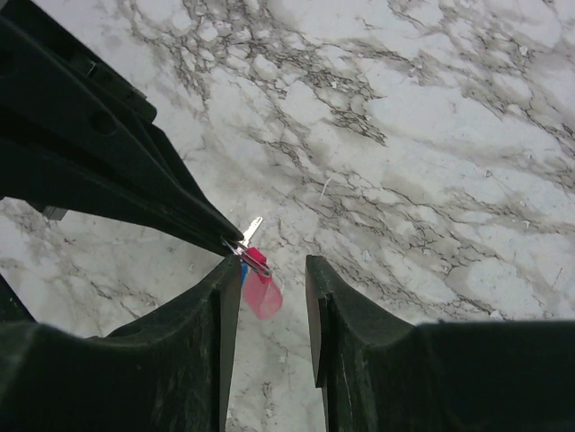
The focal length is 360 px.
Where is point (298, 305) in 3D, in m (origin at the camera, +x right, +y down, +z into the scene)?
(0.009, 0.082, 0.333)

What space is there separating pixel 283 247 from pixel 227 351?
23.6 centimetres

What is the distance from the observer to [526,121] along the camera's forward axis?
0.354 metres

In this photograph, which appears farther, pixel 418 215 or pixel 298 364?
pixel 418 215

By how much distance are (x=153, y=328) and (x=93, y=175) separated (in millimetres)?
85

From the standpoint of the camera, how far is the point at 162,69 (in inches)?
16.71

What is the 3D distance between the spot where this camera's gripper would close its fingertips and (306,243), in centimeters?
20.0

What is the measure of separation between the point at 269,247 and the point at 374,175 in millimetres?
127

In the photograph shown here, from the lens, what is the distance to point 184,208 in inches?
6.08

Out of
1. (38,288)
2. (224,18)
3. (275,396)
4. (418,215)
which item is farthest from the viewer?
(224,18)

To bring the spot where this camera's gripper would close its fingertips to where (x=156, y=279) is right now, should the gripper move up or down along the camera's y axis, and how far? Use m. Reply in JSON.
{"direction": "down", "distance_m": 0.044}

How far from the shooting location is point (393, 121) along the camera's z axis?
37.1 centimetres

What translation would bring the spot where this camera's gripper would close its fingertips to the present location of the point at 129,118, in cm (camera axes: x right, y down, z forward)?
(-6.7, -6.4, 1.4)

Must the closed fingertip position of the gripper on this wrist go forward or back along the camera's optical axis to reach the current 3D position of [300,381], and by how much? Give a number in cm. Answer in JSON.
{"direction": "forward", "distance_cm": 16.6}

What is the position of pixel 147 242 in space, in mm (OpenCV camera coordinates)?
(-147, 26, 367)

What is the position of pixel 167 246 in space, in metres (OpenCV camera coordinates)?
(-0.125, 0.029, 0.363)

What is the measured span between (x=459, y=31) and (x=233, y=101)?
266 millimetres

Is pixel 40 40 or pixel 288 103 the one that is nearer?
pixel 40 40

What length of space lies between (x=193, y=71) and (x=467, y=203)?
33.7 centimetres

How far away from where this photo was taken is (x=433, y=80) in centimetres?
37.9

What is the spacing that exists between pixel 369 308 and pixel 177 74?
41.3cm

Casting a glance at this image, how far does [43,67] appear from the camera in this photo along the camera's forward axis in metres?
0.107

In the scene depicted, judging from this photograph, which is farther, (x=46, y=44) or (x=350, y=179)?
(x=350, y=179)

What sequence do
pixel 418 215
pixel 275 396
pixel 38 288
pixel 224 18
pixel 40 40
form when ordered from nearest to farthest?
pixel 40 40 → pixel 275 396 → pixel 418 215 → pixel 38 288 → pixel 224 18

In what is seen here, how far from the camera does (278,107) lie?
391 millimetres

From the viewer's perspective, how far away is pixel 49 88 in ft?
0.364

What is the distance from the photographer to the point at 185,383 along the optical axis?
6.6 cm
